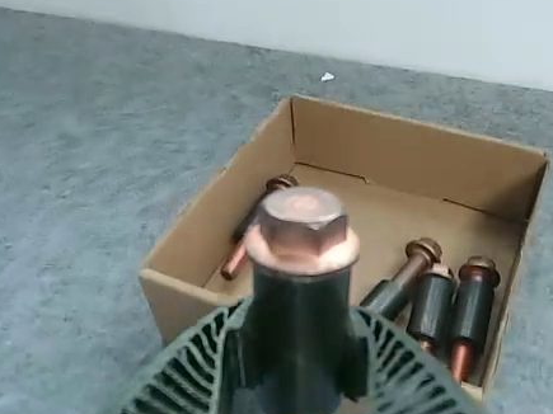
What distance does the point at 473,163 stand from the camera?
312mm

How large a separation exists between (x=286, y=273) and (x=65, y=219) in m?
0.294

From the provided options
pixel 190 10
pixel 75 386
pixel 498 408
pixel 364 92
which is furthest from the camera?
pixel 190 10

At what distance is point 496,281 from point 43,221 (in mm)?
264

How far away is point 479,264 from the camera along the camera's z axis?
10.96 inches

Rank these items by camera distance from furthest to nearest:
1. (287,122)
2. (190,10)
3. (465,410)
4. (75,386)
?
1. (190,10)
2. (287,122)
3. (75,386)
4. (465,410)

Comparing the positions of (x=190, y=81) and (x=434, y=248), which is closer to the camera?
(x=434, y=248)

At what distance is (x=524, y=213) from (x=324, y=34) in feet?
0.782

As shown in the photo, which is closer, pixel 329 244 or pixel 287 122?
pixel 329 244

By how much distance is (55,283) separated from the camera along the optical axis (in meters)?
0.325

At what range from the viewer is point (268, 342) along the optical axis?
0.108m

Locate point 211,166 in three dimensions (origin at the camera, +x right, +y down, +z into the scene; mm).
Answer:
(-43, -27, 388)

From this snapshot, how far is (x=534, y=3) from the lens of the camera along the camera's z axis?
15.37 inches

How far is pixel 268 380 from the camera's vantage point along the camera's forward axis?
4.43 inches

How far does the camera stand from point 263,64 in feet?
1.587

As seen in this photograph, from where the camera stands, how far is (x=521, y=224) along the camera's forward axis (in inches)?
12.62

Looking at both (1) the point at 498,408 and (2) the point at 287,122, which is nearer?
(1) the point at 498,408

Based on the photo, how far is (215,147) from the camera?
0.403 metres

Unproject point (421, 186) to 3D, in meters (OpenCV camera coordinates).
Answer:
(0.088, -0.013, 0.341)

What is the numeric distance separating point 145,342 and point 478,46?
32.0cm

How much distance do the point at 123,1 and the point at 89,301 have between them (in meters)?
0.326

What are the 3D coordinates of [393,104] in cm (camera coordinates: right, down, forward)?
(8.8, -7.7, 42.6)

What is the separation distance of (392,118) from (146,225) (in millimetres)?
158
